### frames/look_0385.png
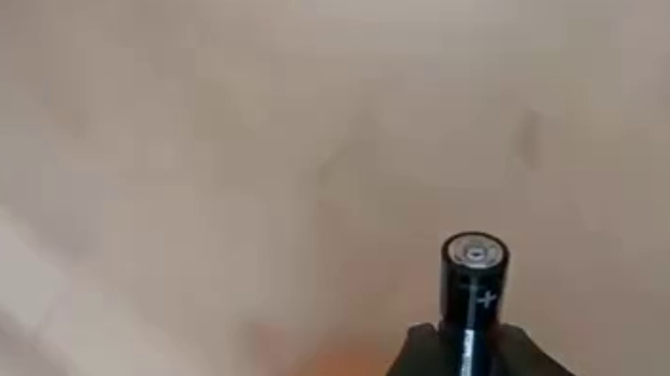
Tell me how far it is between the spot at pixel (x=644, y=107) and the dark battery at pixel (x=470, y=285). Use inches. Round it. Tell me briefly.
About 5 inches, straight-line.
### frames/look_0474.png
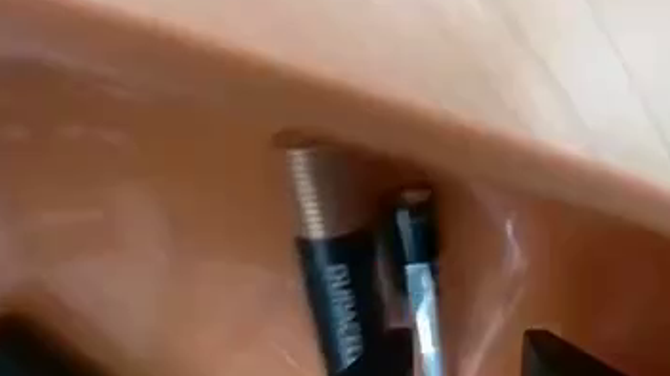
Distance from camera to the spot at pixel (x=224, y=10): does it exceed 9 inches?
No.
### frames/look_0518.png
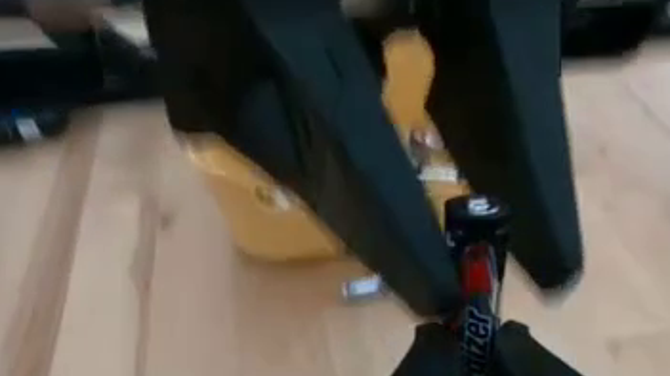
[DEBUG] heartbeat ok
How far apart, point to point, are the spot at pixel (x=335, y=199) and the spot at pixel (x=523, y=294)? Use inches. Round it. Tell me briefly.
Somewhere around 10 inches.
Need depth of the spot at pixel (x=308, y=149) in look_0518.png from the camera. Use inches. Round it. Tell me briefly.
Looks like 4 inches.
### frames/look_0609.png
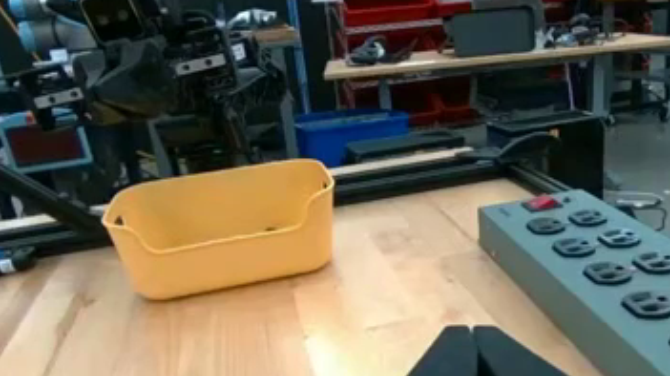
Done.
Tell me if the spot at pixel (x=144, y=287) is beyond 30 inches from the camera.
No.
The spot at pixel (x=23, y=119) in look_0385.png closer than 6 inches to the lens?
No.
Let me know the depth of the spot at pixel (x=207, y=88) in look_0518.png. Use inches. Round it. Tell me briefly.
About 5 inches.
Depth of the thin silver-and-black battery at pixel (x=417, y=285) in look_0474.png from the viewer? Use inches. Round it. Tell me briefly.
5 inches, roughly.
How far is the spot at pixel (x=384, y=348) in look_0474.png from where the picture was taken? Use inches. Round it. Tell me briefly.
Close to 4 inches.
